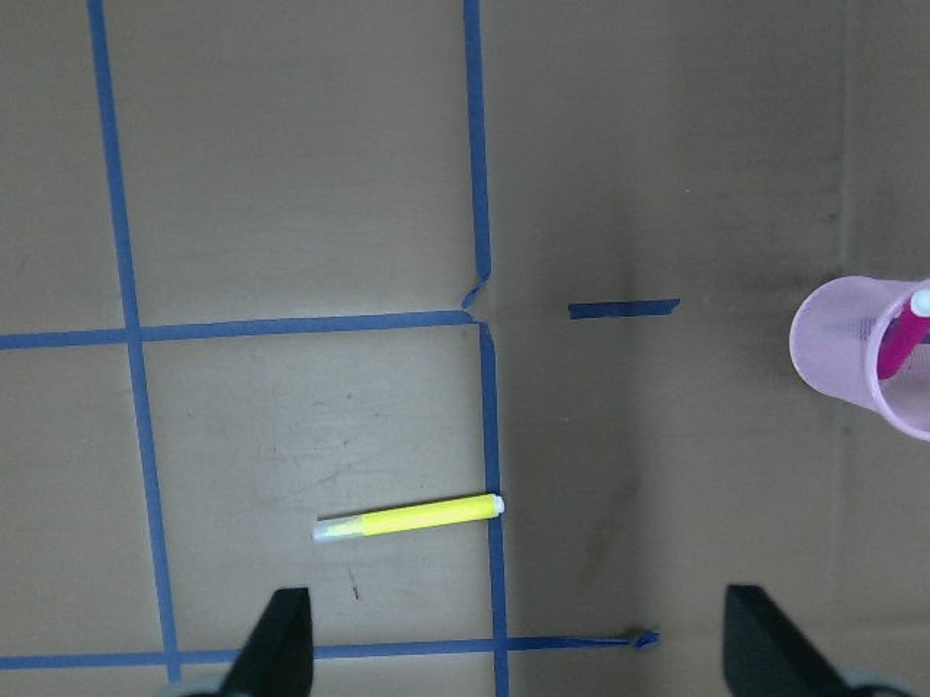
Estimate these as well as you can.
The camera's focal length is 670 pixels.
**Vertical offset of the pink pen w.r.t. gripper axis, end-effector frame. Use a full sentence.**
Viewed through the wrist-mounted camera, the pink pen is displaced vertically from the gripper's boresight by 3.1 cm up.

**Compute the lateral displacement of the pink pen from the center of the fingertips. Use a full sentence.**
With respect to the gripper tips, the lateral displacement of the pink pen is 23.5 cm to the right.

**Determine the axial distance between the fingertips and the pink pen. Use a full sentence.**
Ignoring sideways offset, the pink pen is ahead of the fingertips along the tool axis by 23.1 cm.

